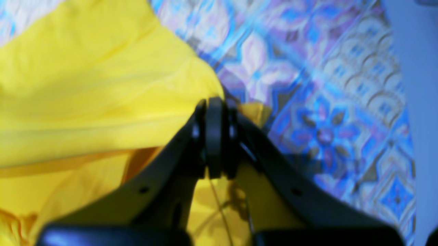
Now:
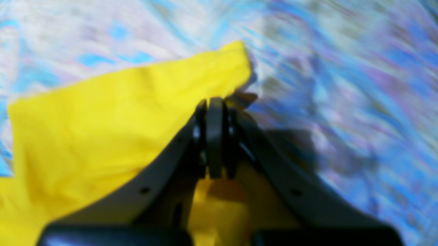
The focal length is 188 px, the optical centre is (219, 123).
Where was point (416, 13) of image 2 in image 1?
out of view
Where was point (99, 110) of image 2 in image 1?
[62, 62]
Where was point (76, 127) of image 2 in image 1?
[44, 76]
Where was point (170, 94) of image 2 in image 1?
[118, 46]
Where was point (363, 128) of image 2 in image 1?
[275, 67]
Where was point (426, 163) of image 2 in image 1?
[329, 91]
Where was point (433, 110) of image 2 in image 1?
[329, 50]
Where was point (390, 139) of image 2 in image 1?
[297, 74]
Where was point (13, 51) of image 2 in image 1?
out of view
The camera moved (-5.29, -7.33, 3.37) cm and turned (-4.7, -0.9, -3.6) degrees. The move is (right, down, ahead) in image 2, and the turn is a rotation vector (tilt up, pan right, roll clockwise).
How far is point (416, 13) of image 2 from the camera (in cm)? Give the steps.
Same point in image 1: out of view, so can't triangulate
Depth by eye ≈ 14.9 cm
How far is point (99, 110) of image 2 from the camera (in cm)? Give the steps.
Same point in image 1: (62, 62)
Lens distortion: small
Without the rotation = (62, 62) rotated by (4.7, 0.9, 3.6) degrees = (67, 35)
Shift in y = 35 - 110 = -75 px
Pixels from centre = 35 - 123 = -88 px
Depth = (focal length · move down - pixels from centre · move ahead) / shift = (188 · (-7.33) - (-88) · 3.37) / (-75) = (-1378.04 - (-296.56)) / (-75) = -1081.48 / (-75) = 14.4 cm
